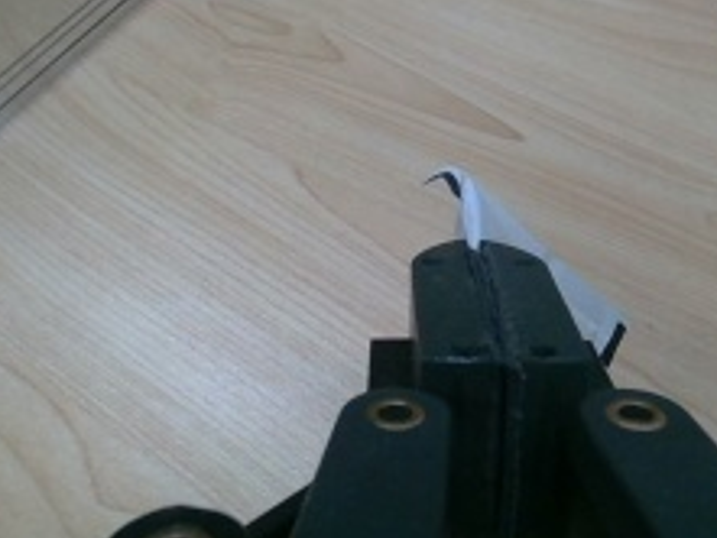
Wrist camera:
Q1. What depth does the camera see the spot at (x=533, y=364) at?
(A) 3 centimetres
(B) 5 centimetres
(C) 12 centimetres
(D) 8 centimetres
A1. (D) 8 centimetres

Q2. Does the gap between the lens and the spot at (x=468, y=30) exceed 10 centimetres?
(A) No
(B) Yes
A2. (B) Yes

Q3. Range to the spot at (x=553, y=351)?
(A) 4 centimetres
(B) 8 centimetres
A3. (B) 8 centimetres

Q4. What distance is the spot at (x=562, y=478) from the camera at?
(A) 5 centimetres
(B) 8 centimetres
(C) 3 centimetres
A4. (B) 8 centimetres

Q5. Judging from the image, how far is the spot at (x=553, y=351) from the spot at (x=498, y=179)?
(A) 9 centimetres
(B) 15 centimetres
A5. (B) 15 centimetres

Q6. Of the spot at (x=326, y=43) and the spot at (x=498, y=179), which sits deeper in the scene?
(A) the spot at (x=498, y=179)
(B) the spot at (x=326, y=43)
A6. (B) the spot at (x=326, y=43)

